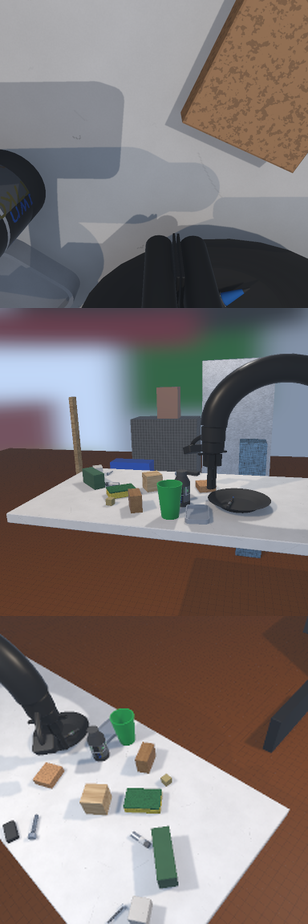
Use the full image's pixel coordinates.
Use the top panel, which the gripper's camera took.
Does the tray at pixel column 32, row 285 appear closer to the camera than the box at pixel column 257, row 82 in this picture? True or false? False
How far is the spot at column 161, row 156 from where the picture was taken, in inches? 5.4
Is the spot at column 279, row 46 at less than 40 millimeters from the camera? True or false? False
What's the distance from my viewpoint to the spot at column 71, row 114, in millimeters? 131
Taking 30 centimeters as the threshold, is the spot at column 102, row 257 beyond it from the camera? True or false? False
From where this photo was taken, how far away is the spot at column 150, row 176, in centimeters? 14.1
